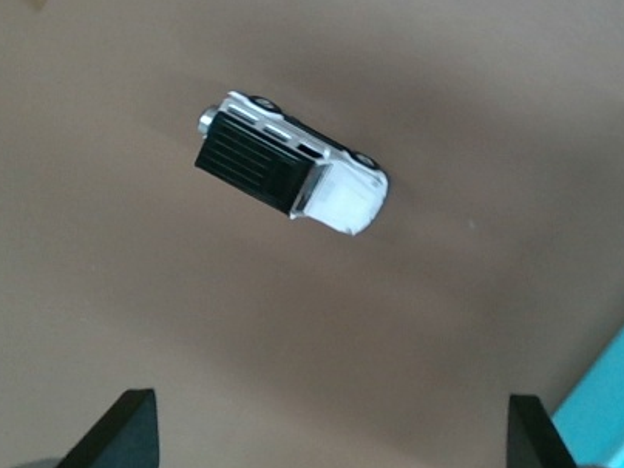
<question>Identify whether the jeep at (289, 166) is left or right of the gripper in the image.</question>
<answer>left</answer>
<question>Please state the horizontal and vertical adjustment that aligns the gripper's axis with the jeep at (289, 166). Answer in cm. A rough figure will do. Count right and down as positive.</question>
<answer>(-4, -5)</answer>
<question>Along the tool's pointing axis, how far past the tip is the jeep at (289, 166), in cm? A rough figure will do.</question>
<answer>21</answer>
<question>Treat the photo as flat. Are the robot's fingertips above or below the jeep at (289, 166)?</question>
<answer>below</answer>
